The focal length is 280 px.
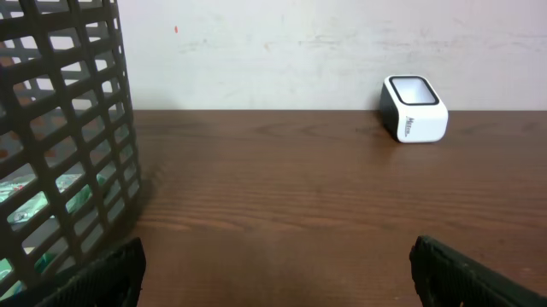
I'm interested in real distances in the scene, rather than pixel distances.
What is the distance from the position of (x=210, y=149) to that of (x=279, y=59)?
9.17 inches

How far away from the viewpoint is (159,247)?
11.81 inches

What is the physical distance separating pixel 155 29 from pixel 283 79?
0.27 metres

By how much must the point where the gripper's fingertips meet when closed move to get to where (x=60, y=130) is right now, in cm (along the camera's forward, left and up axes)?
(10.7, 15.7, 5.1)

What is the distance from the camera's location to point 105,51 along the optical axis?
0.793ft

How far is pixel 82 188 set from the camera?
0.790 ft

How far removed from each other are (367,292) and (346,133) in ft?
1.04

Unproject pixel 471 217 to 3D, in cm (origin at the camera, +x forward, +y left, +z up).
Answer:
(33.7, -24.1, -7.8)

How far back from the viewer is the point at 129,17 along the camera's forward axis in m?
0.53

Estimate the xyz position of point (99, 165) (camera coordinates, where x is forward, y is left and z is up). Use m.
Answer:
(0.258, 0.165, -0.010)

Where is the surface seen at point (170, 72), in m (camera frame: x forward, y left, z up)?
(0.577, 0.219, 0.172)

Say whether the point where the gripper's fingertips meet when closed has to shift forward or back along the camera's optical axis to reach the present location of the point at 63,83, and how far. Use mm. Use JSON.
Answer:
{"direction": "forward", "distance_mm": 104}

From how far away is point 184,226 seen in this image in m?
0.33

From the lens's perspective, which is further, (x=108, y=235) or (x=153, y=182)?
(x=153, y=182)

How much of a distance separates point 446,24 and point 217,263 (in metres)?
0.58

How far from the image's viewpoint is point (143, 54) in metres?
0.56

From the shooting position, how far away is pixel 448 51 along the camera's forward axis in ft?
1.80

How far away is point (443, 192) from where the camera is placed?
14.94 inches

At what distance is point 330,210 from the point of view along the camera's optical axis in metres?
0.35

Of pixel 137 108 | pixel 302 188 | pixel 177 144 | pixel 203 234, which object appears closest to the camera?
pixel 203 234

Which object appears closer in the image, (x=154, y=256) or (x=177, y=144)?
(x=154, y=256)

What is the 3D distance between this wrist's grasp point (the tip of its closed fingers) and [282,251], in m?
0.21

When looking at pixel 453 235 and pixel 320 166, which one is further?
pixel 320 166

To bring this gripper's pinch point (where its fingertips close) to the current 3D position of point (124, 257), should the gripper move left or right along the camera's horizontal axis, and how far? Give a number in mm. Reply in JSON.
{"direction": "left", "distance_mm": 46}

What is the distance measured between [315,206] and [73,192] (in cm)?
25.5

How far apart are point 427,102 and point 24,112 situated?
52.3 centimetres

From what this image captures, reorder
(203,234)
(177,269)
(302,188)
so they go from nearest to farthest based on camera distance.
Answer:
(177,269) → (203,234) → (302,188)
